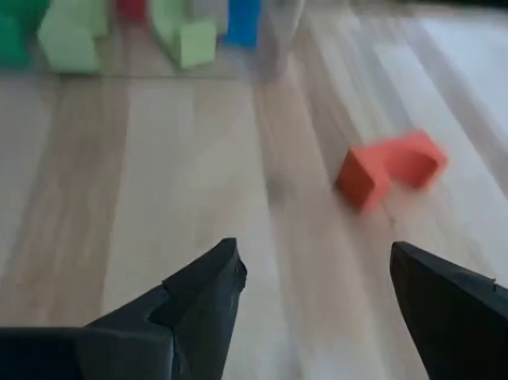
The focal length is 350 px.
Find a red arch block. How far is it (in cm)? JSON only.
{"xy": [406, 160], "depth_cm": 23.0}
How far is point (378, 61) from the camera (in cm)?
32.7
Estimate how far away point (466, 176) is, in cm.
25.4
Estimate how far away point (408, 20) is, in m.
0.390
